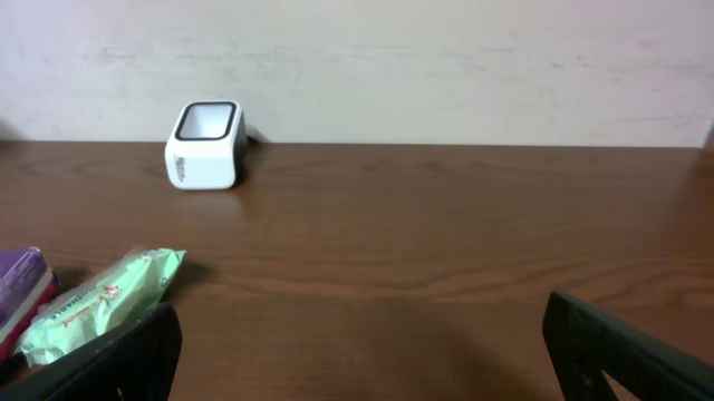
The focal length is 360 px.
1. how far forward along the approach axis is the teal pack at pixel <115, 296> relative to the finger tips
A. 14 centimetres
B. 28 centimetres
A
2. Distance of the small white box at pixel <204, 150> from the lens?
A. 45 centimetres
B. 186 centimetres
C. 92 centimetres
D. 22 centimetres
A
3. Horizontal alignment with the teal pack at pixel <115, 296> requires moving which way, left or right?
A. left
B. right
A
4. Which way should the end effector shift to line up with the small white box at pixel <204, 150>, left or right?
A. right
B. left
B
